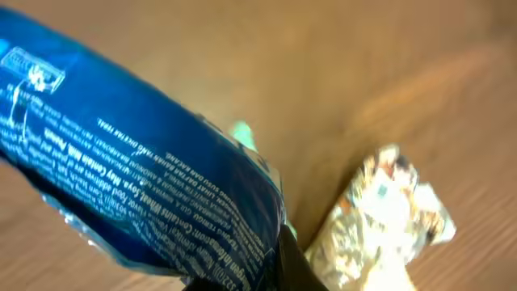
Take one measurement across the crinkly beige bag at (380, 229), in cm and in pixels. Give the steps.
True size ~ 10.5 cm
Edges: (338, 200), (417, 255)
Size in the image = sqrt((417 - 338)**2 + (255 - 200)**2) = 96 px
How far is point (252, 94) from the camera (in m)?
0.312
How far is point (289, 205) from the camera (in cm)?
30.5
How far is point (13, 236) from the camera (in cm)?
27.1
